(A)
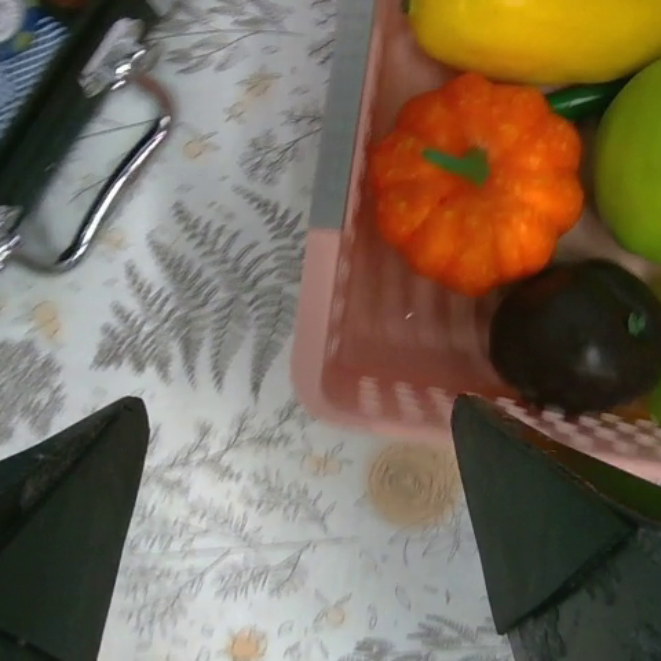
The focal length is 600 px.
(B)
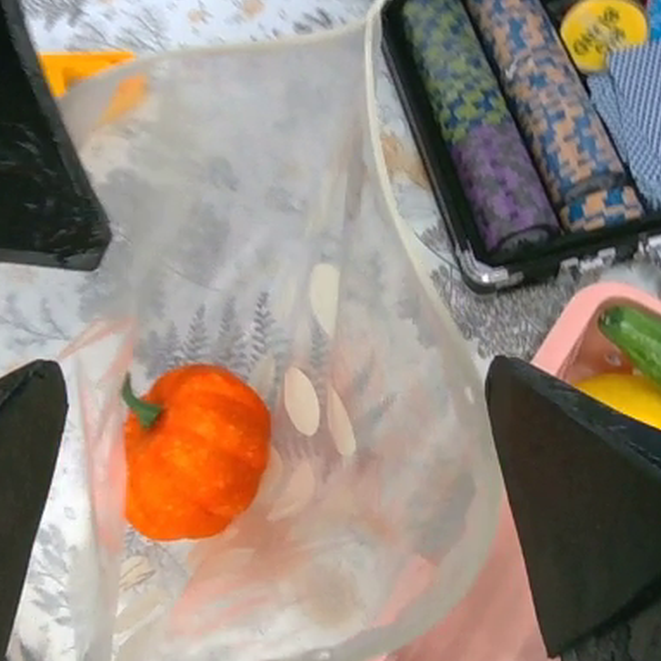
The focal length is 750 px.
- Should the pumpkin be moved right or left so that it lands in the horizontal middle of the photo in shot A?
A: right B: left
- B: left
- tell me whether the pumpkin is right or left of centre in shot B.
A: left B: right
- A: left
